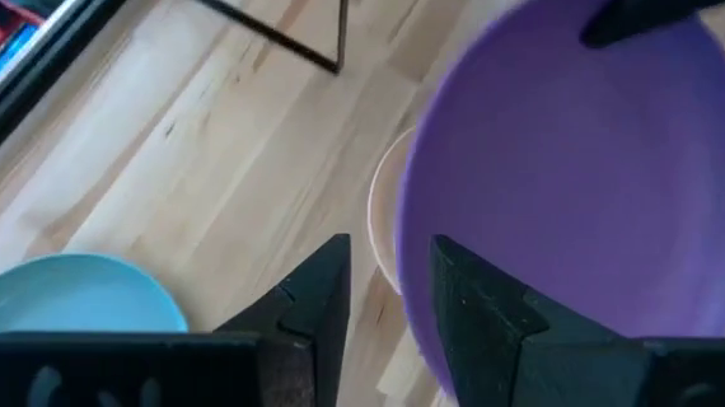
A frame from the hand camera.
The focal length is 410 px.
Operator check: the teal plate at (82, 293) left or right of TCP?

left

Along the line the hand is pointing, how far ahead of the fingertips does the purple plate at (581, 172) lie? Report lengths in centimeters.

8.9

Looking at the image, is the purple plate at (581, 172) situated on the gripper's left or right?

right

